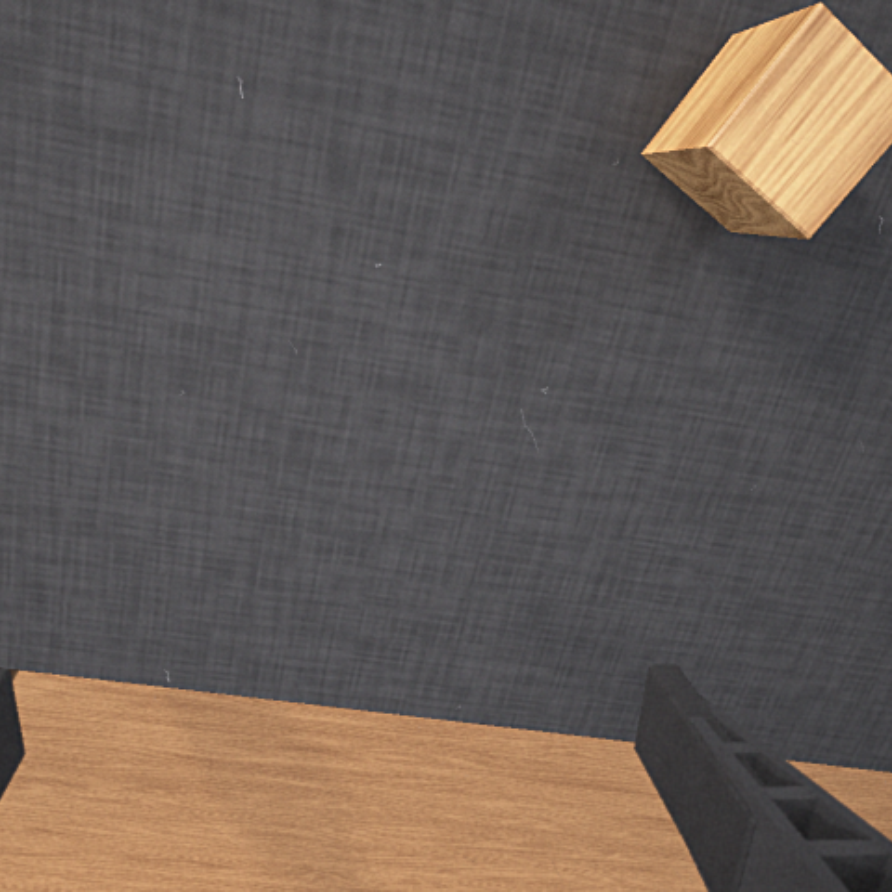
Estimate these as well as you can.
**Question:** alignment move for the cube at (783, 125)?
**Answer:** 4.6 inches right, then 3.9 inches up

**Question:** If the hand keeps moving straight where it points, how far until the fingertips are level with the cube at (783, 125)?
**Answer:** roughly 3.9 inches

